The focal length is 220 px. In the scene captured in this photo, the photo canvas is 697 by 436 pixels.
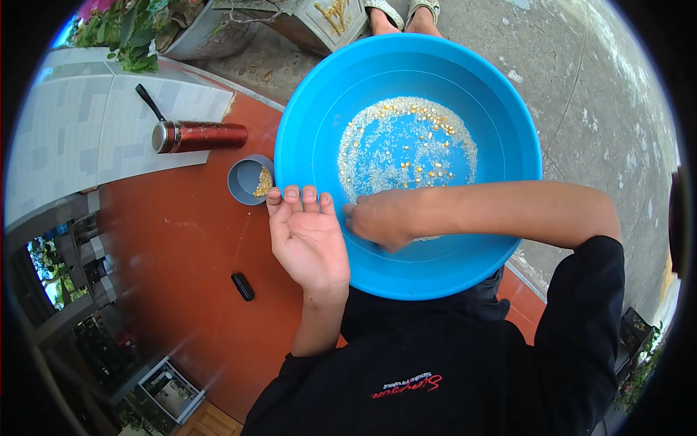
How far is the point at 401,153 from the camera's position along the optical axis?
388mm

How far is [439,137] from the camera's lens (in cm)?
36.4

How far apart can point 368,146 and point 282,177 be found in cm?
17.9

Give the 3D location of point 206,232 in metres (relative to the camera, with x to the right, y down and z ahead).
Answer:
(-0.522, 0.035, 0.715)

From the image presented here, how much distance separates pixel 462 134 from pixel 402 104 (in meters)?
0.126

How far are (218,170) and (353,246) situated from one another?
1.788 feet

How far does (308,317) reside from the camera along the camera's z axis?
0.290 meters

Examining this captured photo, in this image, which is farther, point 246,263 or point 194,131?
point 246,263

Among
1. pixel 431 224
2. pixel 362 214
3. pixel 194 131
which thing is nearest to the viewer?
pixel 431 224

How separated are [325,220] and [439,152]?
249 mm

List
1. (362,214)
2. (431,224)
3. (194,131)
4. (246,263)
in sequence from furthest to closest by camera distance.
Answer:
(246,263) > (194,131) > (362,214) > (431,224)

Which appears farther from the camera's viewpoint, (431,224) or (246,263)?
(246,263)

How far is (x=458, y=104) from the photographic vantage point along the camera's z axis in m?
0.319

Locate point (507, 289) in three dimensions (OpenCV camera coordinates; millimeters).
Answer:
(465, 192, 499)

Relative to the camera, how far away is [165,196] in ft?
2.482

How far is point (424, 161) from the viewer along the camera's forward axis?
0.380 meters

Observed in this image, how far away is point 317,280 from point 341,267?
0.117 feet

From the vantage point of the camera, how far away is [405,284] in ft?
0.970

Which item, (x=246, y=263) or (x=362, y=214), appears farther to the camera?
(x=246, y=263)

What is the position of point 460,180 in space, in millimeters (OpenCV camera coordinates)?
(211, -78, 369)

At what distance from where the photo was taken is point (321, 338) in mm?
312

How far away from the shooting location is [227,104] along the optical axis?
0.543 m

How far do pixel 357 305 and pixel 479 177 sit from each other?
338 millimetres
